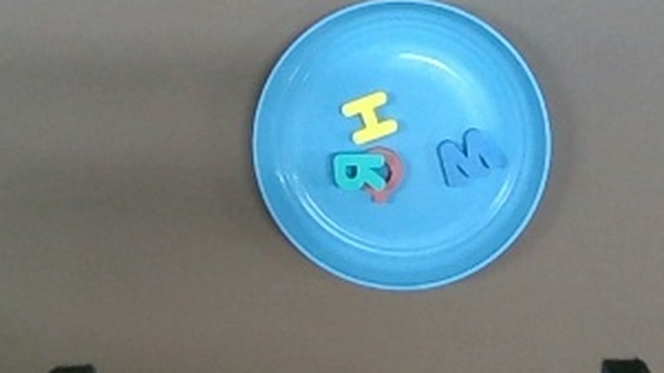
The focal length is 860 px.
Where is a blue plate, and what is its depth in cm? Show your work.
Position in the image: (400, 135)
Edges: (254, 143), (550, 143)
Span in pixels = 550 - 254 = 296 px
Actual span: about 19.7 cm
Distance = focal length * actual span / span in pixels = 860 * 19.7 / 296 = 57.2 cm
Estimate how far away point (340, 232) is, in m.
0.588
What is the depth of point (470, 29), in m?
0.566
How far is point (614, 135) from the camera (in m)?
0.586
